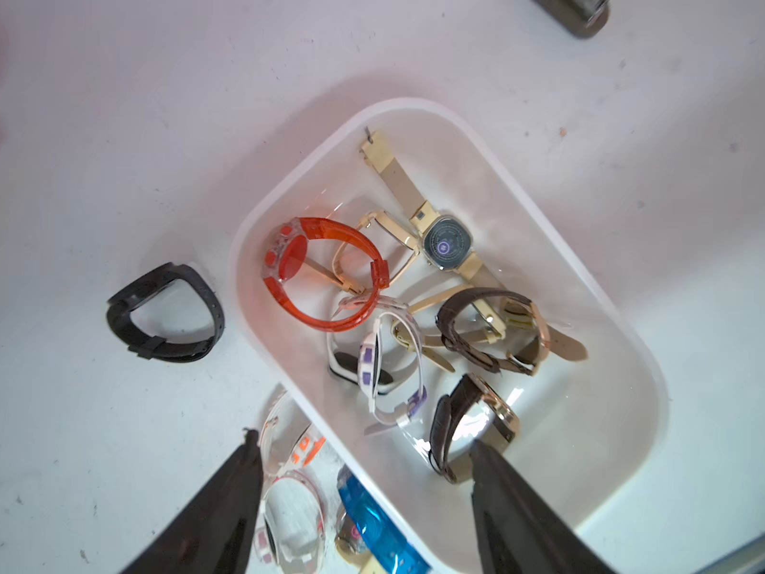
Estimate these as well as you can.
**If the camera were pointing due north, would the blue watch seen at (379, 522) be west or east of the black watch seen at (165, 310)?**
East

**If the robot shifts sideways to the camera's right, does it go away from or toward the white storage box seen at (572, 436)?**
Toward

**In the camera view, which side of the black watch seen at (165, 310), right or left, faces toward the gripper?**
Right

